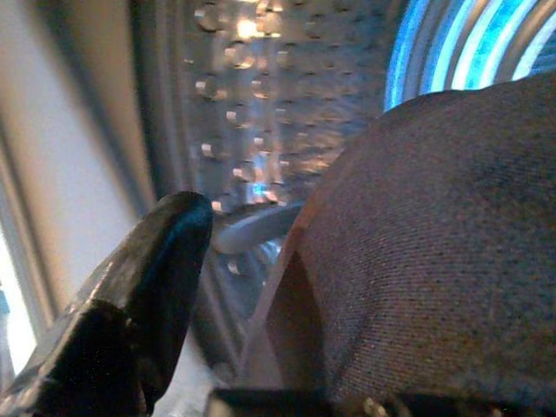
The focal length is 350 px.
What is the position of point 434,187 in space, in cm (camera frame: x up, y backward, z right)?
(0.3, -7.1, 3.2)

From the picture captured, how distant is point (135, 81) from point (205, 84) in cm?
7.4

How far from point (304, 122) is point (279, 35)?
0.102m

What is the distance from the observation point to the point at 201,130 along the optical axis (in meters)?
0.305

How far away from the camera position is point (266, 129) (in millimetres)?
386

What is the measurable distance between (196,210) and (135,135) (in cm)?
18.0

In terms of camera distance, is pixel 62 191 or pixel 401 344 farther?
pixel 62 191

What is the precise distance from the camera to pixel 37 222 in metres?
0.182

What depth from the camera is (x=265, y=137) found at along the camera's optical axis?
38.6cm

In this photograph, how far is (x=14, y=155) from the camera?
17.5 cm

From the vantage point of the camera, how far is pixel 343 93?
45.3cm

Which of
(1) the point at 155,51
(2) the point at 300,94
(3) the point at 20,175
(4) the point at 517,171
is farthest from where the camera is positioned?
(2) the point at 300,94

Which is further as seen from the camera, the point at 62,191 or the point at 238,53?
the point at 238,53

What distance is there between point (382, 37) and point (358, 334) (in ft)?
1.565

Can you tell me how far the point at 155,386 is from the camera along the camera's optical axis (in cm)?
6.6

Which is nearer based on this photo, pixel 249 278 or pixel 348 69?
pixel 249 278

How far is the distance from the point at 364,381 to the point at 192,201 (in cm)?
5.6

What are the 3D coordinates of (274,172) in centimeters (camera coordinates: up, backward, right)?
(3.5, -39.5, -0.5)

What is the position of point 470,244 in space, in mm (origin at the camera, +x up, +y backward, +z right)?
(-7, -61, 33)

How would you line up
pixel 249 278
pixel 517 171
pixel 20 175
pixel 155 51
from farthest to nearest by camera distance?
1. pixel 249 278
2. pixel 155 51
3. pixel 20 175
4. pixel 517 171

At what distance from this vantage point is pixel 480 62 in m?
0.465

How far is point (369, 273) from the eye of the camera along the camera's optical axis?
75 mm
